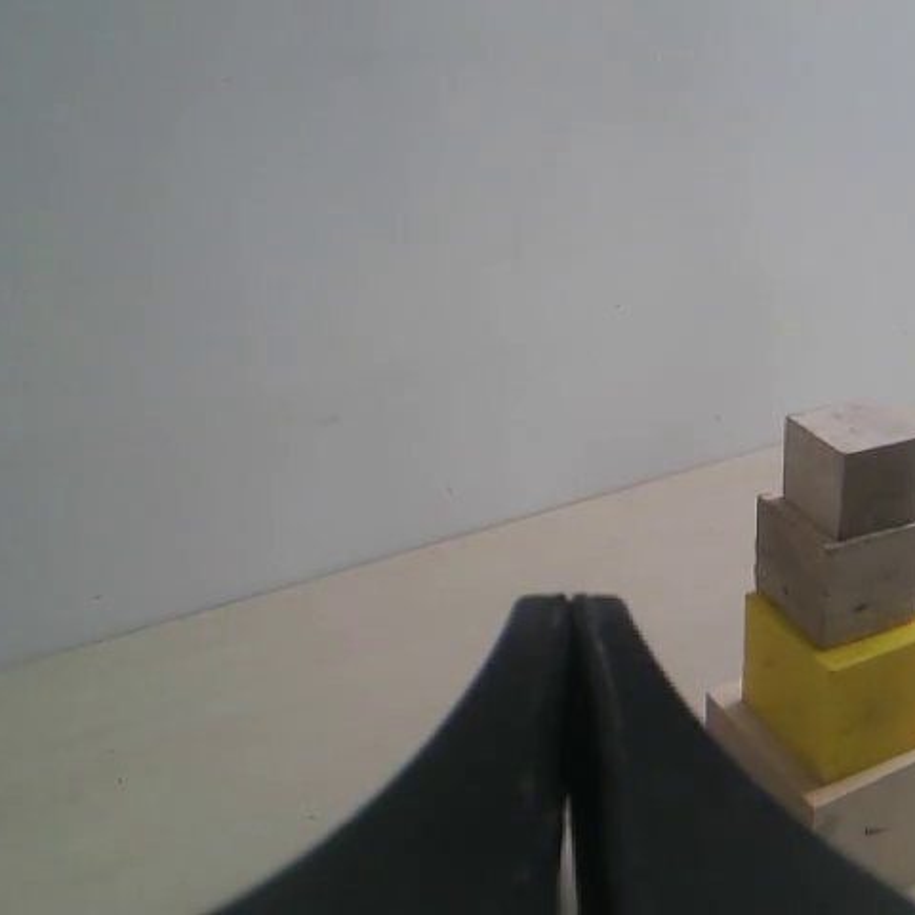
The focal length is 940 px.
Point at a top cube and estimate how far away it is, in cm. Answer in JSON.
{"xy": [853, 458], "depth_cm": 35.1}
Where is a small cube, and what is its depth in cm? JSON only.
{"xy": [853, 589], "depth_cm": 37.4}
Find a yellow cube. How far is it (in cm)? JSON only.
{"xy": [849, 706], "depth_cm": 38.3}
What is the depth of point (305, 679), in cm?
60.2
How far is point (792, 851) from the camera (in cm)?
6.6
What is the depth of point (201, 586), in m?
0.67
